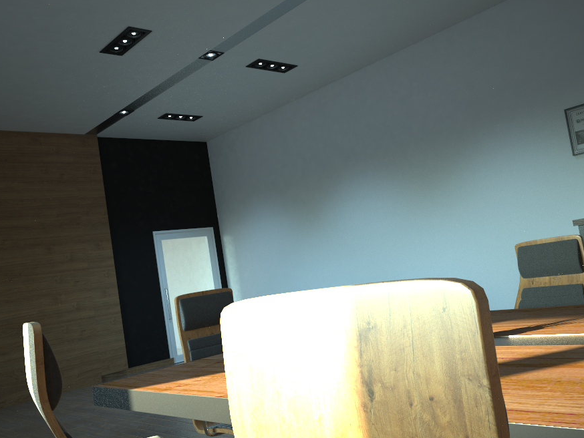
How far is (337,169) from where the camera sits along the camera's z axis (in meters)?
8.42

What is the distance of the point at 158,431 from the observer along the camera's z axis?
4926 millimetres

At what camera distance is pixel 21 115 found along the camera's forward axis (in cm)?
769

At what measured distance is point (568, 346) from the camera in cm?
181

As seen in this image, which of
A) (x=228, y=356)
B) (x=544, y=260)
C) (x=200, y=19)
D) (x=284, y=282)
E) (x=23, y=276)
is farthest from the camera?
(x=284, y=282)

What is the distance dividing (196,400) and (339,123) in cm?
678

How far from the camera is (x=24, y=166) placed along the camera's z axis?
8.28m

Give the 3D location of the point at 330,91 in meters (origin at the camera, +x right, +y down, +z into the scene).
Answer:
(0.54, -1.81, 8.45)

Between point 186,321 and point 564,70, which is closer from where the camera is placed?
point 186,321

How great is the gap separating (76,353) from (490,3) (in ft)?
22.8

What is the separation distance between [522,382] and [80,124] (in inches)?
318

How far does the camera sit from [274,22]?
6.12 meters

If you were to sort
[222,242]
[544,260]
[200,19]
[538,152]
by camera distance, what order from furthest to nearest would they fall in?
[222,242] → [538,152] → [200,19] → [544,260]

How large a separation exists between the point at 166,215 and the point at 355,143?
3541 mm

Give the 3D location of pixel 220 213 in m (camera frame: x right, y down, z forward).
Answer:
(-1.27, -0.09, 10.48)

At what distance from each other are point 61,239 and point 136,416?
3.68 m

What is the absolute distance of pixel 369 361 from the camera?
62cm

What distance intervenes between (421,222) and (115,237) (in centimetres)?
467

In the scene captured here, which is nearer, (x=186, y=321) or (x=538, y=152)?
(x=186, y=321)

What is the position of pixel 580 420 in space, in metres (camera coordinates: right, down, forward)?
(0.53, 0.37, 1.09)

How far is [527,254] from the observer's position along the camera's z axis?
337cm

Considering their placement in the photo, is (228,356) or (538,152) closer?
(228,356)

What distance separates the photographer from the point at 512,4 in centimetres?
648
